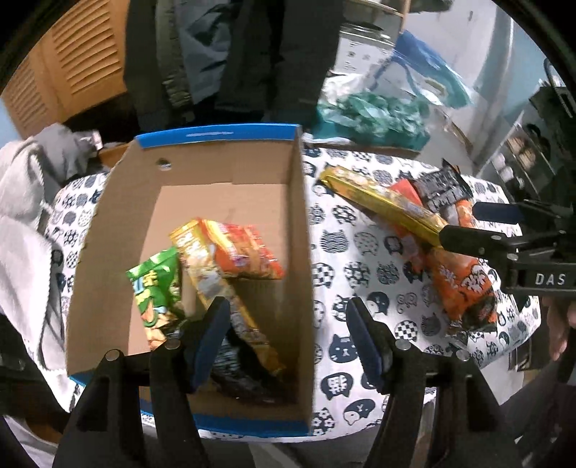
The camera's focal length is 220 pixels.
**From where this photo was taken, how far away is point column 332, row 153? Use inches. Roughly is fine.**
14

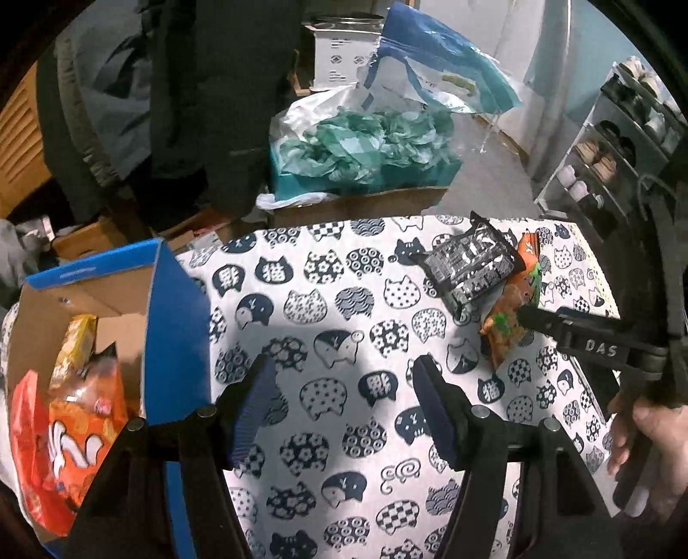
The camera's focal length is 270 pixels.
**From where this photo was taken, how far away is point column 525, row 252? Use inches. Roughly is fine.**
10

